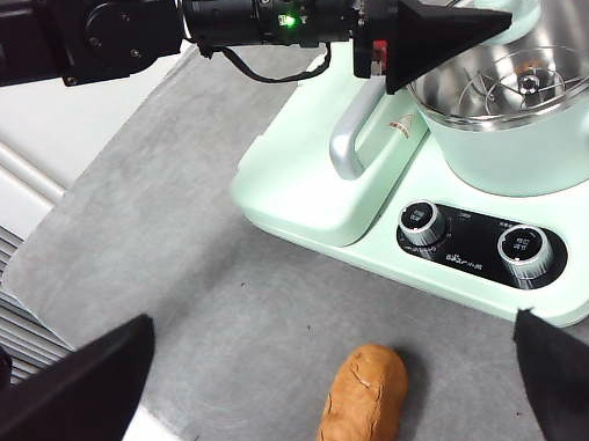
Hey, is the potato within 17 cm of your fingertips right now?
No.
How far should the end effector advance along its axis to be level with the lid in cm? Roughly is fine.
26 cm.
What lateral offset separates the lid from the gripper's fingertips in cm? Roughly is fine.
12 cm right.
